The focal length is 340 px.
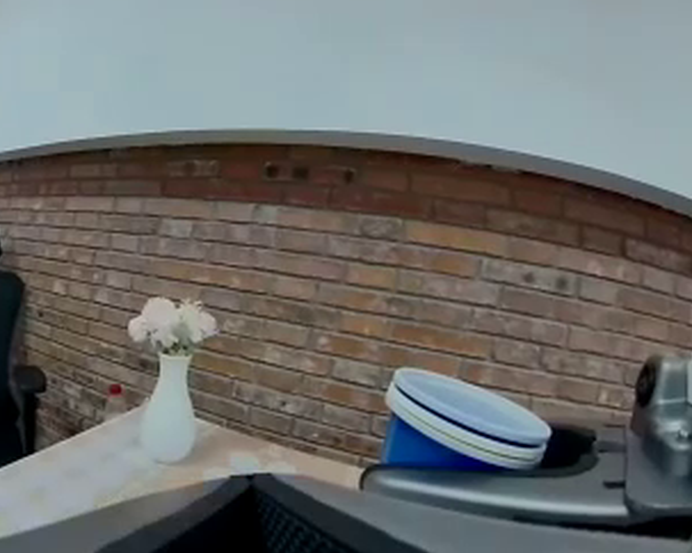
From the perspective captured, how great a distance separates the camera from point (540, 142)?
0.688 metres

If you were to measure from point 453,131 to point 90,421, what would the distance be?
1.336m

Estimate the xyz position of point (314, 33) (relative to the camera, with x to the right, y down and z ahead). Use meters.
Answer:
(-0.044, -0.562, 0.725)

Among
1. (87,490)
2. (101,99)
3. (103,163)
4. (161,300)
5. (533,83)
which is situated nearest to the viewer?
(87,490)

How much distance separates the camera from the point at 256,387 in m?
0.849

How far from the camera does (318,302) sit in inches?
33.37

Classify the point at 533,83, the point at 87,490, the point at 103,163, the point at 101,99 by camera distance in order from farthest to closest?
the point at 103,163
the point at 101,99
the point at 533,83
the point at 87,490

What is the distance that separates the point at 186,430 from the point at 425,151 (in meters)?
0.760

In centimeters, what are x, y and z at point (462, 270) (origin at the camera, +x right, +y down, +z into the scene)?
(27.2, -1.5, 82.8)

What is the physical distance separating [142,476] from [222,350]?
43.8cm

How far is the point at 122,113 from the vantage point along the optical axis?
0.756 meters

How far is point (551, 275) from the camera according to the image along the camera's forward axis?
0.813 metres

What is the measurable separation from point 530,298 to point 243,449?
28.63 inches

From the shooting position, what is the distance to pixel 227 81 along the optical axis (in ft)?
2.415

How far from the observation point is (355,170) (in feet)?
2.801

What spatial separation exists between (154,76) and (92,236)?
0.539 metres

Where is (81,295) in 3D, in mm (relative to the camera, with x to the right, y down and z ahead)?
(-851, 51, 902)

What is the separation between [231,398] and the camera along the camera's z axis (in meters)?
0.852

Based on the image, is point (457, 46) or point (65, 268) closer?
point (457, 46)

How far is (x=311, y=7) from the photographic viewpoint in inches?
28.66

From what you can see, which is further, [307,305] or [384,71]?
[307,305]

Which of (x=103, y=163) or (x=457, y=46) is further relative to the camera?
(x=103, y=163)

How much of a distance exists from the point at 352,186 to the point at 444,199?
217mm
